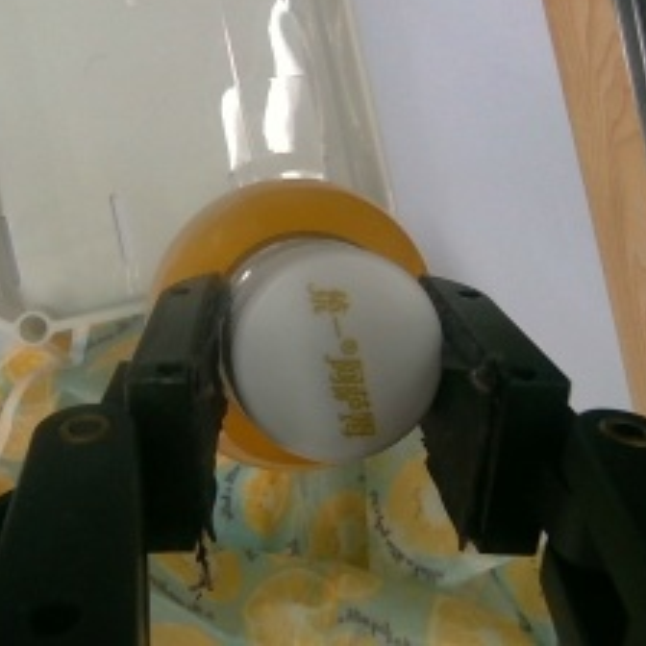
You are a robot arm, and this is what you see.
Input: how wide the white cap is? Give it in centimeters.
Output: 3.0 cm
